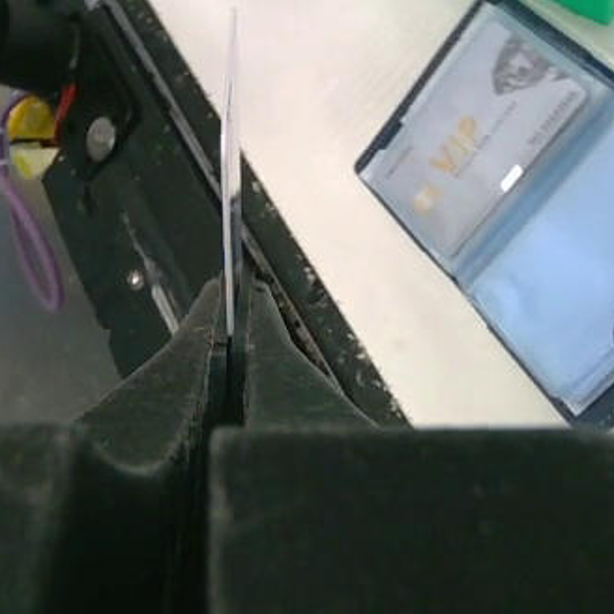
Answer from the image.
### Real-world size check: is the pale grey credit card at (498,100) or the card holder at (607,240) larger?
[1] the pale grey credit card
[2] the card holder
[2]

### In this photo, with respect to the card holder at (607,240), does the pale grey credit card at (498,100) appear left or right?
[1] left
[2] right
[1]

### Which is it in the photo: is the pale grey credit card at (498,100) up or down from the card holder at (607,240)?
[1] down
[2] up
[2]

